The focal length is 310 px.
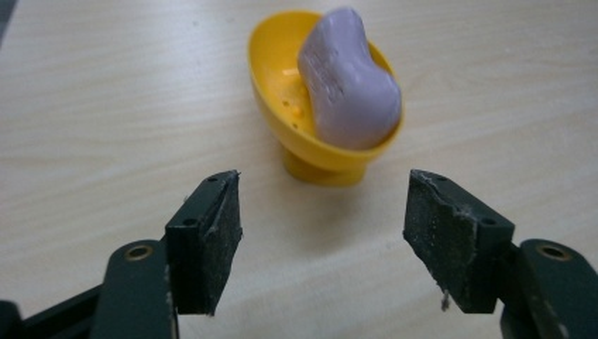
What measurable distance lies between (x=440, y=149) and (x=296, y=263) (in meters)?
0.13

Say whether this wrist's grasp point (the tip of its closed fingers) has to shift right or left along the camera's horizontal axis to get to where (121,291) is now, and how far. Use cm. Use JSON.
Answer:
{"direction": "left", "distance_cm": 4.2}

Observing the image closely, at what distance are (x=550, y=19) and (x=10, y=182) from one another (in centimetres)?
53.5

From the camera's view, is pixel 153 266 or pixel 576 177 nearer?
pixel 153 266

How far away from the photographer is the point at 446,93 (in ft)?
0.82

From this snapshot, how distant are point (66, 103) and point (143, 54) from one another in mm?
72

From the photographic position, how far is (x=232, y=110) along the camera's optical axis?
0.22 m

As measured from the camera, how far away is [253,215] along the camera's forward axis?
0.545 feet

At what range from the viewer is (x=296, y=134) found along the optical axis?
137mm

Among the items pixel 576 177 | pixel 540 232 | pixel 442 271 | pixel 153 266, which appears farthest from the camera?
pixel 576 177

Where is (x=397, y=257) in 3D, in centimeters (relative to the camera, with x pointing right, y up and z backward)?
(5.0, -4.5, -15.8)

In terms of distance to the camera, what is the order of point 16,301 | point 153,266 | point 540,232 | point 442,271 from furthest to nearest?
point 540,232
point 16,301
point 442,271
point 153,266

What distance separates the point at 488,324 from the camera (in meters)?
0.14

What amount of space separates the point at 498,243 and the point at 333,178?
11.4 cm

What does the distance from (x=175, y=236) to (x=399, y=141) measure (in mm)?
176

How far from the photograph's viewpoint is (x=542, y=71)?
287 millimetres

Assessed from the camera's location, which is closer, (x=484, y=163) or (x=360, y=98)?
(x=360, y=98)

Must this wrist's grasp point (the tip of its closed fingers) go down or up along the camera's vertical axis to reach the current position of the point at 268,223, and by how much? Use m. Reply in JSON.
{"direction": "down", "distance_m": 0.021}

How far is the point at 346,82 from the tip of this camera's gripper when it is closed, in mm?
59

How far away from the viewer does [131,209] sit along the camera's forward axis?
6.36 inches

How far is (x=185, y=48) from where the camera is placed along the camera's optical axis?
260mm

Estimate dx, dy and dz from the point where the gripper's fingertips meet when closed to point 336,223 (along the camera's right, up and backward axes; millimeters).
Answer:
(11, -22, -54)

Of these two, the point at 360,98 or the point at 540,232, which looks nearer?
the point at 360,98

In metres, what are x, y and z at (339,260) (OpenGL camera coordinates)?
(0.020, -0.046, -0.154)

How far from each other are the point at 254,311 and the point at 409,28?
30.8 centimetres

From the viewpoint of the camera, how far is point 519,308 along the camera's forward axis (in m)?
0.06

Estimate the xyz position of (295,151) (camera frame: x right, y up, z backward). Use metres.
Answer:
(-0.002, 0.009, -0.149)
